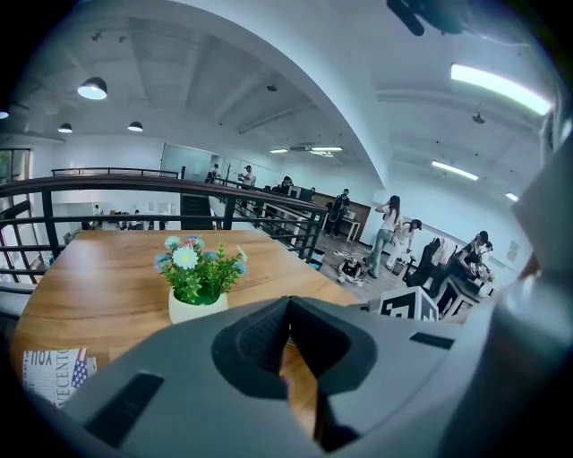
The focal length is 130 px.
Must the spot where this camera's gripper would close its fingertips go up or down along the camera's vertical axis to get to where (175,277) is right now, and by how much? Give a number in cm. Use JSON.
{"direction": "down", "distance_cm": 2.9}

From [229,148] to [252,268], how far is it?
646.7 centimetres

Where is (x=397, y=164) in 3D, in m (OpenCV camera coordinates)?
(3.577, -2.118, 3.401)

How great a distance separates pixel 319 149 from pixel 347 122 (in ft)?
9.777

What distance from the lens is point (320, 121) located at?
313.0 cm

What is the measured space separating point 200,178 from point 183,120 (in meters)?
2.476

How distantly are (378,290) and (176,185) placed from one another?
110.42 inches

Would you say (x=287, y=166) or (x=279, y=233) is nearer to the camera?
(x=279, y=233)

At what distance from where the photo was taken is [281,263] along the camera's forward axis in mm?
577

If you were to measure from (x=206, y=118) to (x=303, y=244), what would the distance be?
20.393ft

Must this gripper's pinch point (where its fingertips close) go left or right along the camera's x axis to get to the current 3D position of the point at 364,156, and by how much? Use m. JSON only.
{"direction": "right", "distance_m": 1.413}

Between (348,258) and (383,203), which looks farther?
(383,203)

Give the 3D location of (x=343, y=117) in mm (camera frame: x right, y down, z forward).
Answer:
(666, -1314, 1247)

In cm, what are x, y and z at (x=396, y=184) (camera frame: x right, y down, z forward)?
(350.8, -143.4, 351.4)

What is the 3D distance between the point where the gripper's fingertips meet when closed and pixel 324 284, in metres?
0.451

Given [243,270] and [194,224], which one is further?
[194,224]

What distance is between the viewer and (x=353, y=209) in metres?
4.704

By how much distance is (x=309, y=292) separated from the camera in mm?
437

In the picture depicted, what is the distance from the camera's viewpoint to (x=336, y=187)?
4.925 metres

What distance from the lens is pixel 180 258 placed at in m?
0.155

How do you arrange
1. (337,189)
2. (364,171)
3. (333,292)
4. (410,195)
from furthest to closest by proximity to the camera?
(337,189)
(364,171)
(410,195)
(333,292)

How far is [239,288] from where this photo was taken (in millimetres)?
367

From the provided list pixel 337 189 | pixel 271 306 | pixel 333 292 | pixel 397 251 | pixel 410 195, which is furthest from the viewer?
pixel 337 189

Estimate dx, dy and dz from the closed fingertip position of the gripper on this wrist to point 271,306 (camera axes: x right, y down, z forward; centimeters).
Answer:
(-1.8, 0.1, -2.2)

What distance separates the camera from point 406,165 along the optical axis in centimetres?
321.7

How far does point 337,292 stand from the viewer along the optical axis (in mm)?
472

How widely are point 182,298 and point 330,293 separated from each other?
1.477 ft
